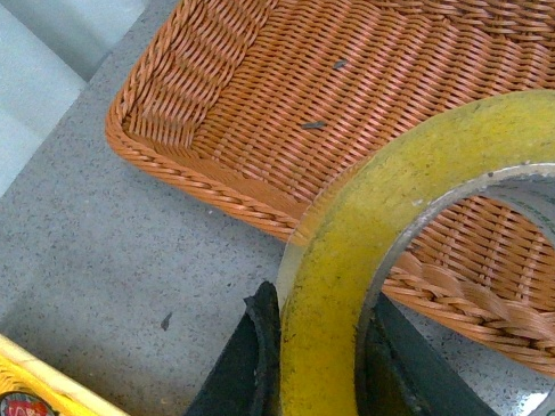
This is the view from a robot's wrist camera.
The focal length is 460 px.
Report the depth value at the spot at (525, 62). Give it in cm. about 30.9 cm
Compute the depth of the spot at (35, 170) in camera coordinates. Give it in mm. about 405 mm
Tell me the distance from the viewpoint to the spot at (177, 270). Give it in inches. about 12.9 in
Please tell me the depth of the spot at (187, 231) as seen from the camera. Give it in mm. about 337 mm
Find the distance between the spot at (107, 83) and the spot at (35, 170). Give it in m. about 0.103 m
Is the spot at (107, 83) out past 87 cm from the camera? no
